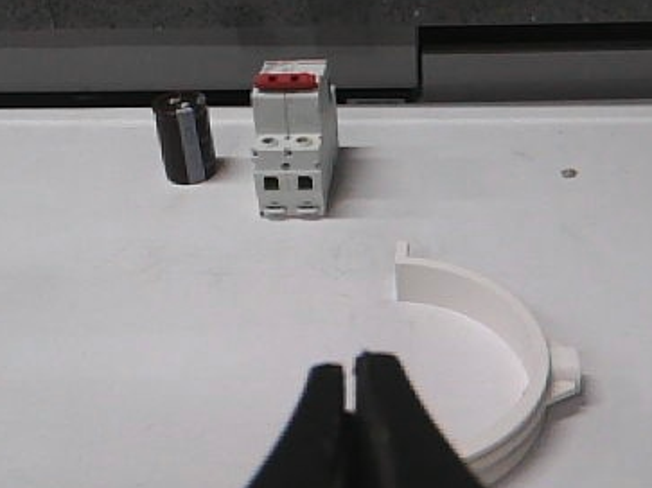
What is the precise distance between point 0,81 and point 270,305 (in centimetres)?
31.1

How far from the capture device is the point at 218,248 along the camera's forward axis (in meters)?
0.45

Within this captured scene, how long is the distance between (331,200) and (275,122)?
0.182ft

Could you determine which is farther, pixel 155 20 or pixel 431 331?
pixel 155 20

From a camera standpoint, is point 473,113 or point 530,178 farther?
point 473,113

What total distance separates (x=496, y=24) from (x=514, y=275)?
0.583ft

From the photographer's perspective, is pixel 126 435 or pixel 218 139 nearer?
pixel 126 435

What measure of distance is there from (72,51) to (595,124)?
0.34 meters

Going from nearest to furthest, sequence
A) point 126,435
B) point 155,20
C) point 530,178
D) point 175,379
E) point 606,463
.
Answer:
1. point 606,463
2. point 126,435
3. point 175,379
4. point 530,178
5. point 155,20

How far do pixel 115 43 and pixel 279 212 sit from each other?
0.630ft

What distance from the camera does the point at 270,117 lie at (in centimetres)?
45.0

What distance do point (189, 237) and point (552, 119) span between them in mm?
236

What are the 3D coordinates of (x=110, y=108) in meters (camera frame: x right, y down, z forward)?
(-0.144, -0.091, 0.593)

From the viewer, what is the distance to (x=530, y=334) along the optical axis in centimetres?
35.2

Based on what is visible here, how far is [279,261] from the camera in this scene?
436 millimetres

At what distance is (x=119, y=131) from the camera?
56.4cm

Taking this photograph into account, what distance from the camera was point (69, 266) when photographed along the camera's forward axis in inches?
17.55

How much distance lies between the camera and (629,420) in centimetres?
33.6

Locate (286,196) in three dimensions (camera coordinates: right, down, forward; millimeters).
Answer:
(-21, -25, 459)

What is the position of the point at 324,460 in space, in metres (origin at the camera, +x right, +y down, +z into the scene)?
(0.000, 0.021, 0.089)

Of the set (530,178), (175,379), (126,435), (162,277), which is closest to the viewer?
(126,435)

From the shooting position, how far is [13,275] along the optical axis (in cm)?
44.3

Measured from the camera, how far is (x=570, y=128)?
1.725 ft
